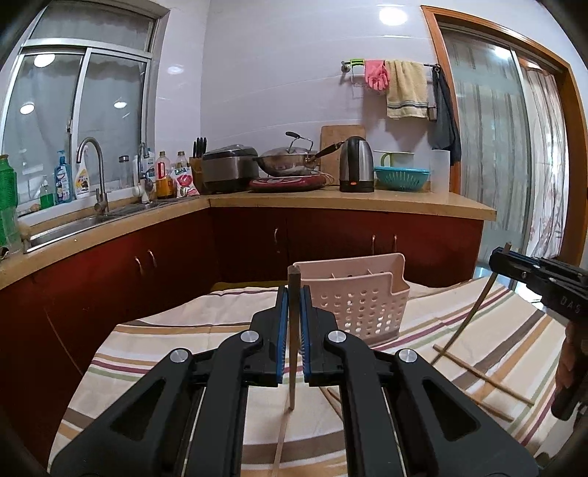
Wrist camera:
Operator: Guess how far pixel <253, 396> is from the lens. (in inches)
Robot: 9.9 in
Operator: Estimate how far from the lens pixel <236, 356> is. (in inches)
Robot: 2.5 in
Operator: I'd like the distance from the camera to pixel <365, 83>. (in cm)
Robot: 102.2 cm
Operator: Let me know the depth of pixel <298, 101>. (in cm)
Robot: 120.4 cm
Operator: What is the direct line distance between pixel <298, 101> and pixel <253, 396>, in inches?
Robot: 55.8 in
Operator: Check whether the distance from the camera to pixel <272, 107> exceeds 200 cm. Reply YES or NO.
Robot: NO
